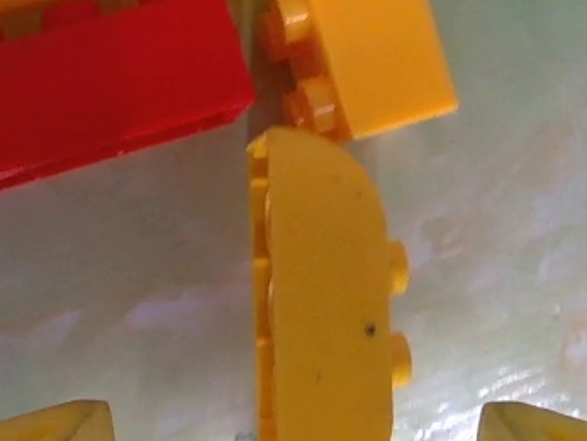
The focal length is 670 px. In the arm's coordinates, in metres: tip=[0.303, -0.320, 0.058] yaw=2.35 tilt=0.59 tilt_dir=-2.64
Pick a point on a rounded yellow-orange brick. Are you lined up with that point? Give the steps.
Rounded yellow-orange brick: pixel (321, 340)
Going straight down, the gripper lands at: (283, 376)
Error right in the picture ≈ 0.006 m
Error up in the picture ≈ 0.006 m
Picture right, in the arm's axes = (cos(yaw), sin(yaw)) = (cos(2.35), sin(2.35)) = (-0.703, 0.711)
Picture up, in the arm's axes = (-sin(yaw), cos(yaw)) = (-0.711, -0.703)
Move = error right · picture right + error up · picture up = 0.006 · (-0.703, 0.711) + 0.006 · (-0.711, -0.703) = (-0.008, 0.000) m
Target = tip + move = (0.303, -0.320) + (-0.008, 0.000) = (0.295, -0.320) m
Distance to move = √((-0.008)² + 0.000²) = 0.008 m
Lined up (within 0.02 m)? 0.008 < 0.02, so yes
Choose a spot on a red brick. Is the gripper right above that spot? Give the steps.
Red brick: pixel (24, 109)
Going straight down, the gripper lands at: (283, 376)
Error right in the picture ≈ -0.040 m
Error up in the picture ≈ 0.041 m
Picture right, in the arm's axes = (cos(yaw), sin(yaw)) = (cos(2.35), sin(2.35)) = (-0.703, 0.711)
Picture up, in the arm's axes = (-sin(yaw), cos(yaw)) = (-0.711, -0.703)
Move = error right · picture right + error up · picture up = -0.040 · (-0.703, 0.711) + 0.041 · (-0.711, -0.703) = (-0.001, -0.057) m
Target = tip + move = (0.303, -0.320) + (-0.001, -0.057) = (0.302, -0.377) m
Distance to move = √((-0.001)² + (-0.057)²) = 0.057 m
Lined up (within 0.02 m)? 0.057 ≥ 0.02, so no
